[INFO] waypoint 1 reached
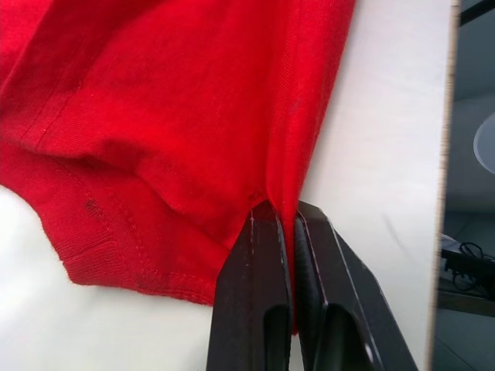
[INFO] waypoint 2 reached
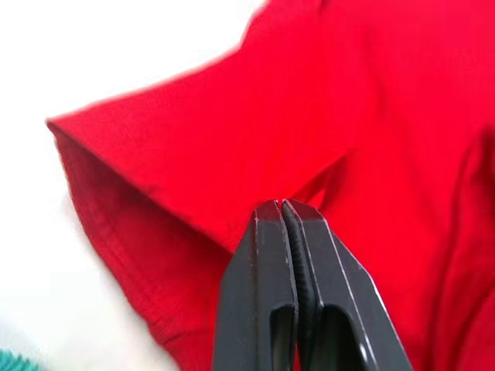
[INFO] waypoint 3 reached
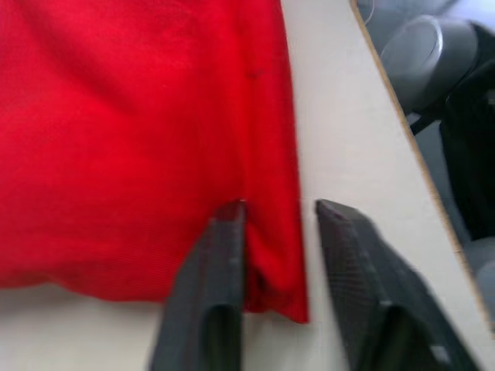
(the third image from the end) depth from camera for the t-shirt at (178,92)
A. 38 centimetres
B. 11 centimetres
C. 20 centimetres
B
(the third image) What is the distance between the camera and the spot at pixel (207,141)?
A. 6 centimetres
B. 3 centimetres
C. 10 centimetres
C
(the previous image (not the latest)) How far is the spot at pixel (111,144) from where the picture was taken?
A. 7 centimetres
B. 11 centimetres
B
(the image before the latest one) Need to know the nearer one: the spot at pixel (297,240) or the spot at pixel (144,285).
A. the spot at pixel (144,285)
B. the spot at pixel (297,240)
B
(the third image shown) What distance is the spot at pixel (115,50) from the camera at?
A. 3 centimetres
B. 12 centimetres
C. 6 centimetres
B
